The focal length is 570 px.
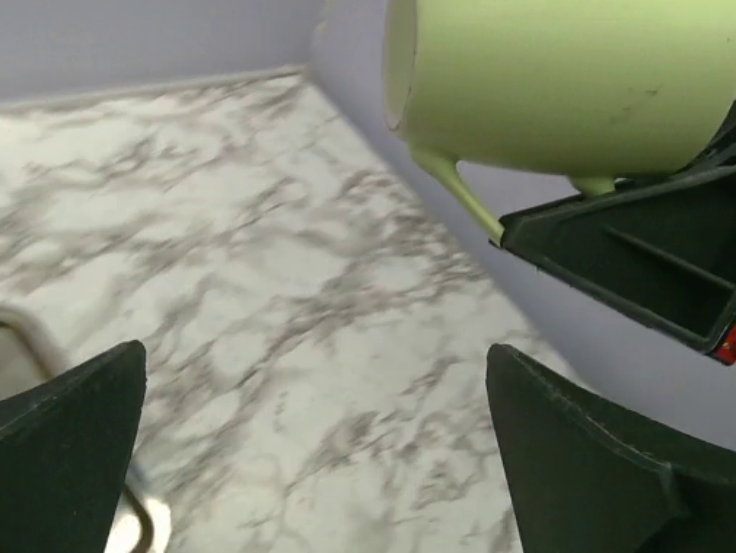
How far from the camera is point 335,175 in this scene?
2.609ft

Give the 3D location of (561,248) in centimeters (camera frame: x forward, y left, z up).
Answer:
(21.6, -7.2, 1.0)

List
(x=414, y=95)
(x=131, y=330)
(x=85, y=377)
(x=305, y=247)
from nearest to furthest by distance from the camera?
1. (x=85, y=377)
2. (x=414, y=95)
3. (x=131, y=330)
4. (x=305, y=247)

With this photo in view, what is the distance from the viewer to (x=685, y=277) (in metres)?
0.217

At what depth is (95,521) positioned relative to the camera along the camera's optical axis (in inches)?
4.53

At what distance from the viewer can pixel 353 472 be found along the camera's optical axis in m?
0.536

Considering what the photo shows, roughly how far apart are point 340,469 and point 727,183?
419mm

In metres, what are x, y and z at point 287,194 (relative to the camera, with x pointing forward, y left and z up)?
(0.729, 0.103, 0.104)

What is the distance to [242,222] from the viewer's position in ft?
2.186

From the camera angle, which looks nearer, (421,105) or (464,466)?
(421,105)

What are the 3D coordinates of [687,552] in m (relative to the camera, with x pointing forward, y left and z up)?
(0.065, -0.036, -0.031)

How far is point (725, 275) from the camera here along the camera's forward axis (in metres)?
0.210

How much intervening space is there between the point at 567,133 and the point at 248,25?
0.726m

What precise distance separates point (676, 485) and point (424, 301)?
25.77 inches

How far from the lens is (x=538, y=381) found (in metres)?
0.115

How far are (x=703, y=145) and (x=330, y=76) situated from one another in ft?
2.632

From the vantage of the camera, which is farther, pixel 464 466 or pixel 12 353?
pixel 464 466

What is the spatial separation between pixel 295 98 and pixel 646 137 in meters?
0.742

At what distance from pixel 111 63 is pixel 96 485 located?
0.699 m

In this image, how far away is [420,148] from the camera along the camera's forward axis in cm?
20.0

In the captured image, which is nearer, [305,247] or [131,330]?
[131,330]

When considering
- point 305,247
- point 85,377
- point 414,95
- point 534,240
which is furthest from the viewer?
point 305,247

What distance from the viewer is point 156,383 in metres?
0.503
